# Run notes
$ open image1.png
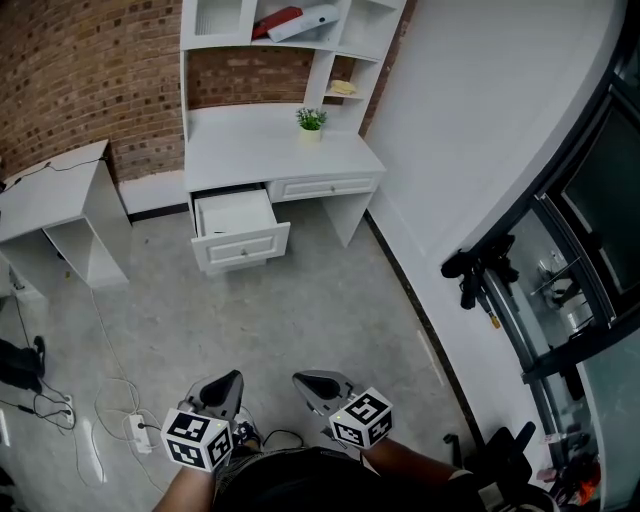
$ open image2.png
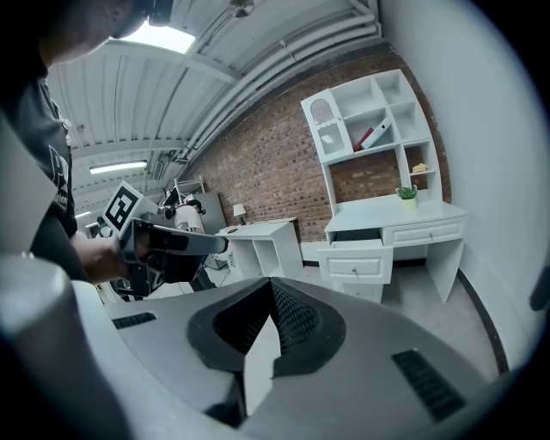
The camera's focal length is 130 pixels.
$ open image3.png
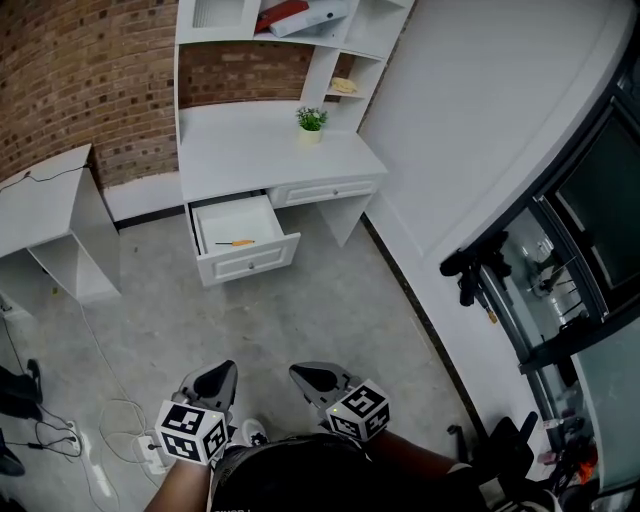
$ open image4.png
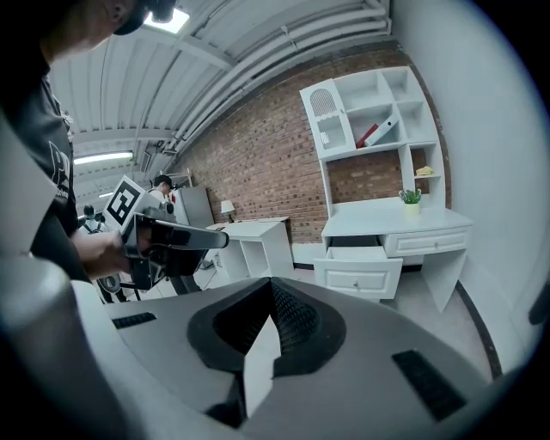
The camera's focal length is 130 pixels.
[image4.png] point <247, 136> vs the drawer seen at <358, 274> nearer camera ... The drawer seen at <358, 274>.
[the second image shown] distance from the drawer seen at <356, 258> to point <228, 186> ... 234 centimeters.
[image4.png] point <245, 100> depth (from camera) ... 148 centimeters.
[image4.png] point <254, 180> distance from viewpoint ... 175 centimeters.
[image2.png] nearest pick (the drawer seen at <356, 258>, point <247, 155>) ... The drawer seen at <356, 258>.
